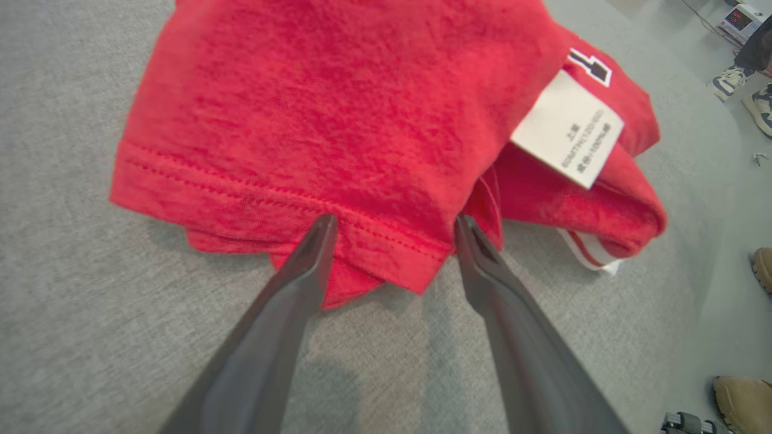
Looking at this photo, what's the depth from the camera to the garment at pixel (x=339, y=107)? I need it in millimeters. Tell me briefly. Somewhere near 90 mm.
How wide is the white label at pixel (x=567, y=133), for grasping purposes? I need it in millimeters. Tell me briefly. Just about 28 mm.
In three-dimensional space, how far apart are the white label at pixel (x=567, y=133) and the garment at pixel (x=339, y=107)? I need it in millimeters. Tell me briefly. Straight line: 73 mm.
